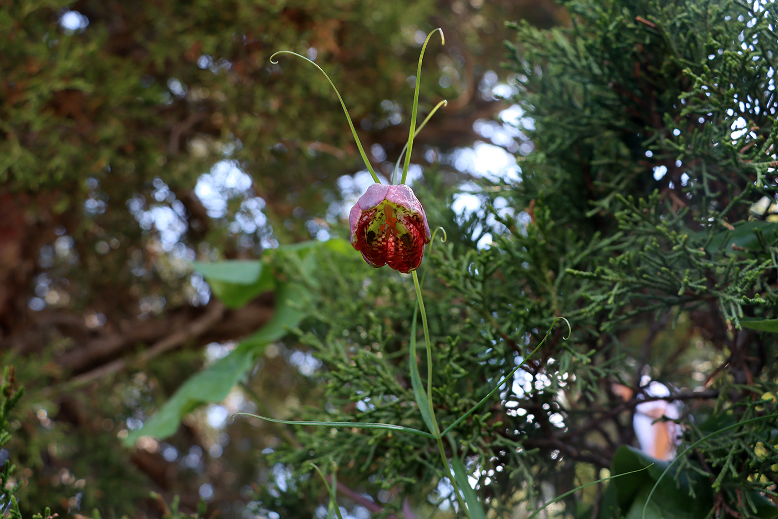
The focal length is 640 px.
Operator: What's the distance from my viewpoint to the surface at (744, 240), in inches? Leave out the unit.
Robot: 12.1
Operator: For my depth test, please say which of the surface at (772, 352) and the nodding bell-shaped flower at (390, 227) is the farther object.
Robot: surface at (772, 352)
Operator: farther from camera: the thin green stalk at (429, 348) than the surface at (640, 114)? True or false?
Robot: false
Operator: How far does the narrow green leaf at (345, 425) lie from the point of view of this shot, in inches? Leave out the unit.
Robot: 9.2
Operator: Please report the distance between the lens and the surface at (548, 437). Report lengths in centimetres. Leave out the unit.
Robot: 33.9
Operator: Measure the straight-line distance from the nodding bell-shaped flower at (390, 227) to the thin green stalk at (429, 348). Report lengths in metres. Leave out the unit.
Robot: 0.047
